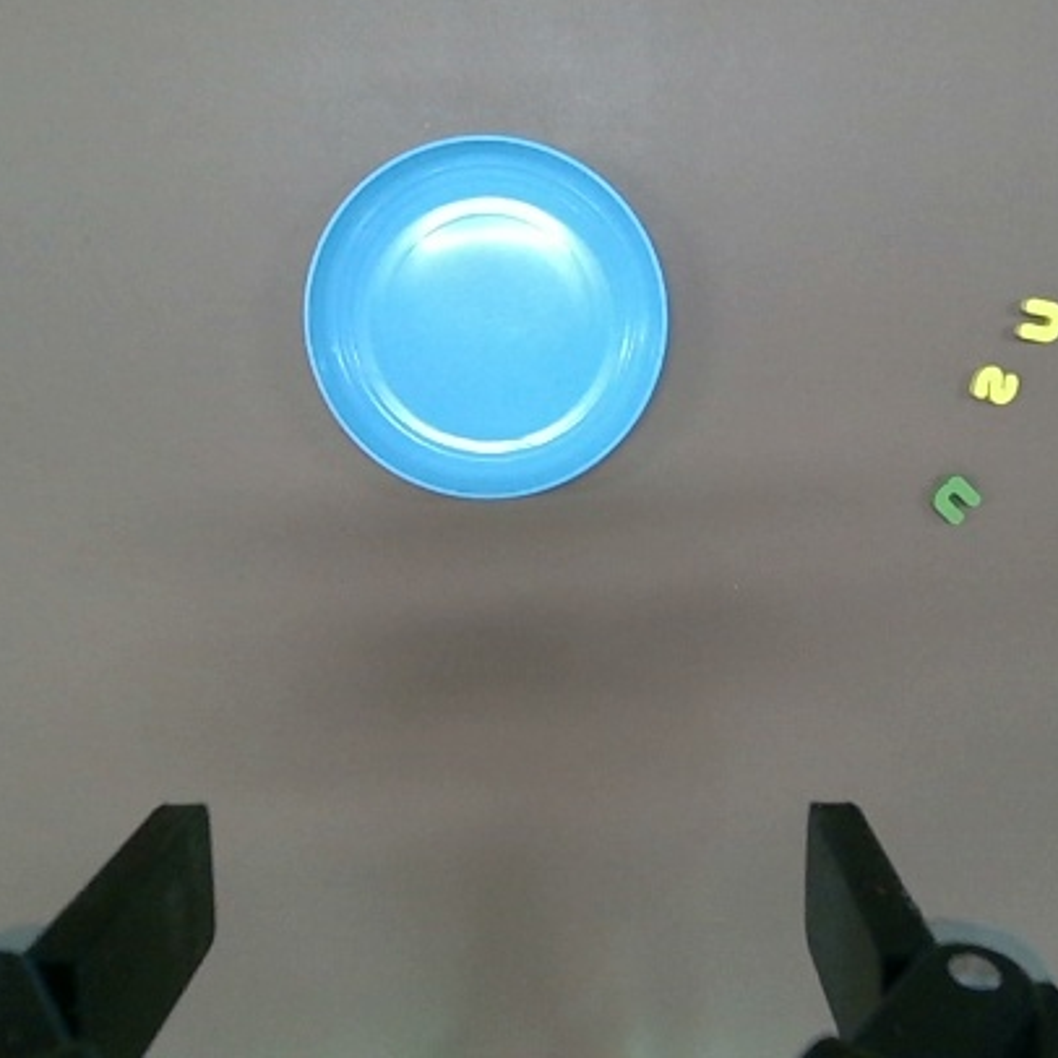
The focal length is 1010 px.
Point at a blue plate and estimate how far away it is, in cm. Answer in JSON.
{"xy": [483, 277], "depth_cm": 56.3}
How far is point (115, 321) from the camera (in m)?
0.57
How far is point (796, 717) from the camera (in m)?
0.62
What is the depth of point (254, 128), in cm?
55.0
